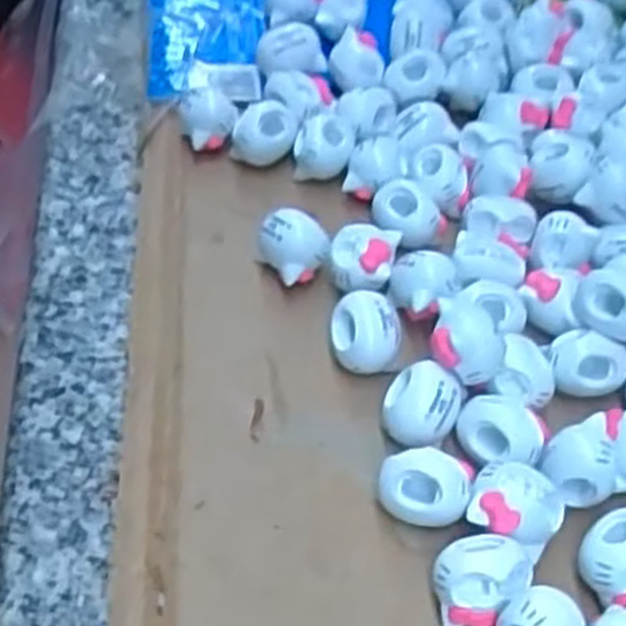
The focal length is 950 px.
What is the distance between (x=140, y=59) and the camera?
1.341ft

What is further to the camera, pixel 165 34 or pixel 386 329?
pixel 165 34

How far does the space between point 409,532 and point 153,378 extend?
9.2cm

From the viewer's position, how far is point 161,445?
11.11 inches

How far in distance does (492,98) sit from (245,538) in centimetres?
19.9

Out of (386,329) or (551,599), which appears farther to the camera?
(386,329)

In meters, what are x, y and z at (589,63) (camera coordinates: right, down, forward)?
(0.113, -0.102, 0.387)

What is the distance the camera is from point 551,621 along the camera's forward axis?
22.6cm

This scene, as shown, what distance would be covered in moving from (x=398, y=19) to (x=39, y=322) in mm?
193

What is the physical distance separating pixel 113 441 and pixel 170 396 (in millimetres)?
22

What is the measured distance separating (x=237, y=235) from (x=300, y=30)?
0.10m

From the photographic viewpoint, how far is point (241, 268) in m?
0.34

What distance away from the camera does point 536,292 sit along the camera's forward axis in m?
0.31

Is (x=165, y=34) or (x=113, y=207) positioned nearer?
(x=113, y=207)

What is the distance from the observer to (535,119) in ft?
1.19

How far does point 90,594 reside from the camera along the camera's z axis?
26.0 cm

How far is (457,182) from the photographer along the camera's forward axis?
0.34 m

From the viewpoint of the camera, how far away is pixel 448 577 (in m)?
0.24

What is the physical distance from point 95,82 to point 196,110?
0.07 m

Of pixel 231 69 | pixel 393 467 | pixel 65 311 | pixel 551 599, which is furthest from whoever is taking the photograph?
pixel 231 69

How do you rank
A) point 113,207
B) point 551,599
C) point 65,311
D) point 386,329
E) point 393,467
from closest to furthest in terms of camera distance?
point 551,599 < point 393,467 < point 386,329 < point 65,311 < point 113,207

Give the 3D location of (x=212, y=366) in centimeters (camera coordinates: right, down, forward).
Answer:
(-3.2, 1.7, 30.2)

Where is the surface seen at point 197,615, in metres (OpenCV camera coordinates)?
(-0.030, 0.080, 0.251)
